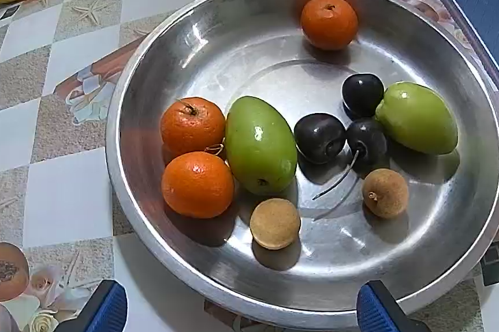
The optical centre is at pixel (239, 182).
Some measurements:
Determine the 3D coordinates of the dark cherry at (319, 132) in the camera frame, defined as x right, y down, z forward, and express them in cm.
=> (4.3, -3.2, 18.4)
